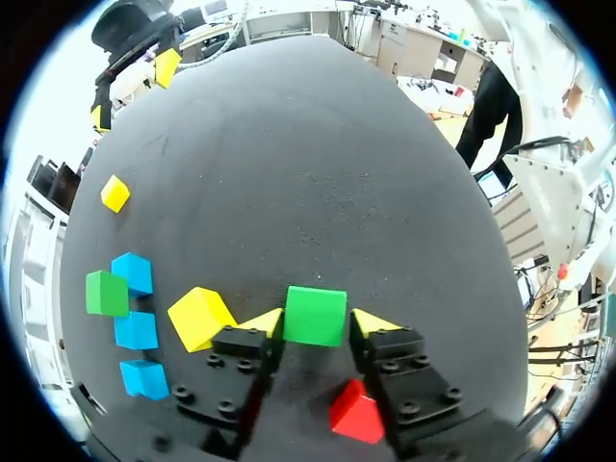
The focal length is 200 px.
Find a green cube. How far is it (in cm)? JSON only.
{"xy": [315, 314], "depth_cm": 9.8}
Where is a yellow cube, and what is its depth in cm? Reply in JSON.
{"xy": [199, 319], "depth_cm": 9.5}
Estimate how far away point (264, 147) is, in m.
0.18
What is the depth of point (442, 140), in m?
0.18
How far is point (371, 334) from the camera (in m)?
0.08
